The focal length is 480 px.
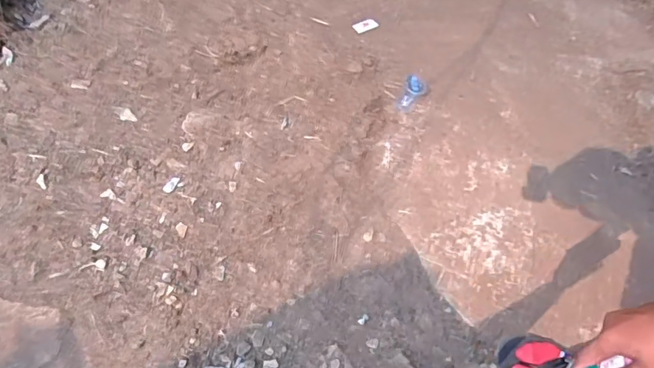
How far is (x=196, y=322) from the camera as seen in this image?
1.03m

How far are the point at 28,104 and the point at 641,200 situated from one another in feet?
5.55

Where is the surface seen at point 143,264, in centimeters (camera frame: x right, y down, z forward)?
(-41.8, 18.3, 108.4)

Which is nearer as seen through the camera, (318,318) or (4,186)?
(318,318)

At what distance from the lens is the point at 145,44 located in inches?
58.18

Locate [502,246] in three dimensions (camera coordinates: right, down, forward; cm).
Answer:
(42.7, 15.3, 119.0)

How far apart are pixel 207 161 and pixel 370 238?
45.4 centimetres

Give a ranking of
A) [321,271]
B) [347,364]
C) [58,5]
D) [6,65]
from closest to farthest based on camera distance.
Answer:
[347,364] → [321,271] → [6,65] → [58,5]

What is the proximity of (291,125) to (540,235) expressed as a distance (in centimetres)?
69.5

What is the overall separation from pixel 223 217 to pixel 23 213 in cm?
48.1

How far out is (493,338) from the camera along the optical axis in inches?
41.97

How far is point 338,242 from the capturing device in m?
1.15

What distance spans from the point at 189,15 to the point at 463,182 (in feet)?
3.25

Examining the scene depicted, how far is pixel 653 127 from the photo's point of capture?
144.9cm

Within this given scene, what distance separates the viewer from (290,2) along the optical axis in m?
1.59

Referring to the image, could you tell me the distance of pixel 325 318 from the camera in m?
1.07

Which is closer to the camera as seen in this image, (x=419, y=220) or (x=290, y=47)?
(x=419, y=220)

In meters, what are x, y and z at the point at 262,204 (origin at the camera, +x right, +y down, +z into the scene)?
(-0.157, 0.051, 1.180)

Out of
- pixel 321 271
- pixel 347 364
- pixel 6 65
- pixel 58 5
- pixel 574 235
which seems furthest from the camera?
pixel 58 5

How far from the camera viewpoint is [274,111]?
1335 millimetres

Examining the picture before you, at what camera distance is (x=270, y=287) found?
43.03 inches

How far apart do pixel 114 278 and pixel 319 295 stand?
0.46 metres

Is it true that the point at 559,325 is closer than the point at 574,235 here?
Yes
